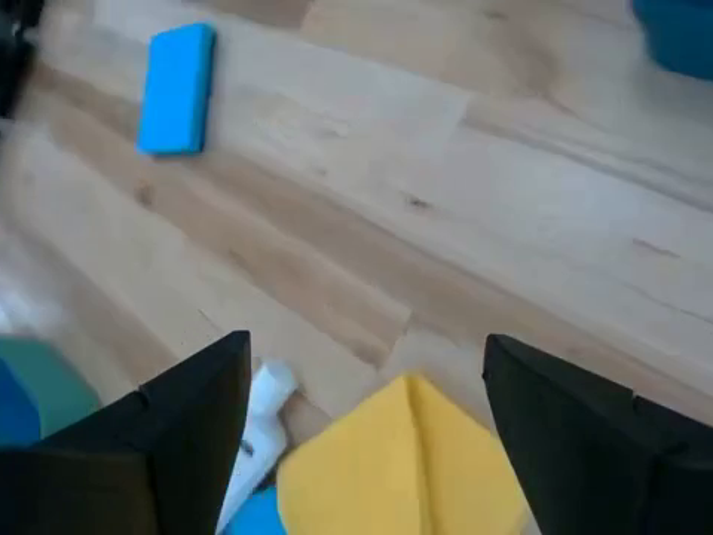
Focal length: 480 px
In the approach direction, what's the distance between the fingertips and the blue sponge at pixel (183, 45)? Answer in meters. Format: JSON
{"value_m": 0.341}
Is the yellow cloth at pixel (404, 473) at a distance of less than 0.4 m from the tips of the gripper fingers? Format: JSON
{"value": true}
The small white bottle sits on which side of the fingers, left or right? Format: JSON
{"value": "left"}
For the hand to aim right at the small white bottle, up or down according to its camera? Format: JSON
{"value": "down"}
